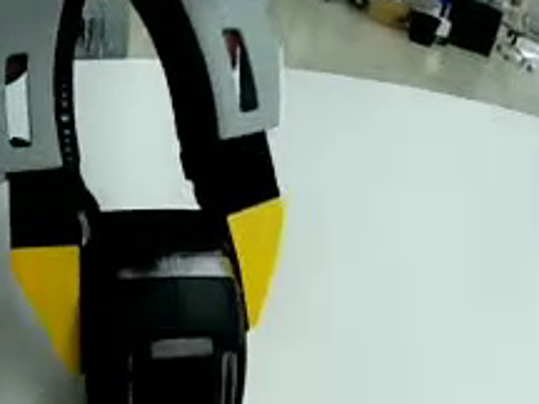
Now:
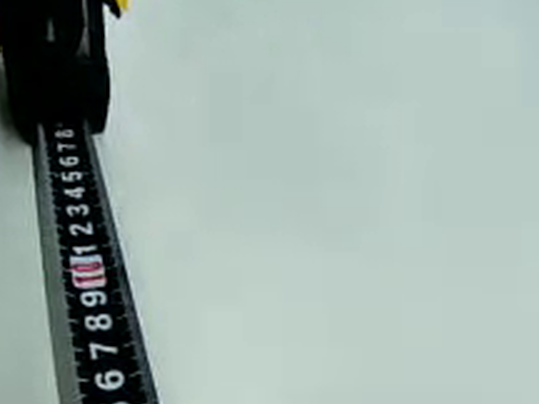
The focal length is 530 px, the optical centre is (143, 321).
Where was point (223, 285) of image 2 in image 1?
out of view
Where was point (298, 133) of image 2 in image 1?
out of view
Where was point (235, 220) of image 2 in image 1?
out of view
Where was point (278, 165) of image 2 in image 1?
out of view
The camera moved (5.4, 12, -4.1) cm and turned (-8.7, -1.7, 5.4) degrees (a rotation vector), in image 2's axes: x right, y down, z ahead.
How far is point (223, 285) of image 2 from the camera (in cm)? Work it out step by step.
Same point in image 1: out of view, so can't triangulate
Depth ~ 18.3 cm
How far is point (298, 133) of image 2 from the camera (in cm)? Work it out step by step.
Same point in image 1: out of view, so can't triangulate
Depth ~ 23.4 cm
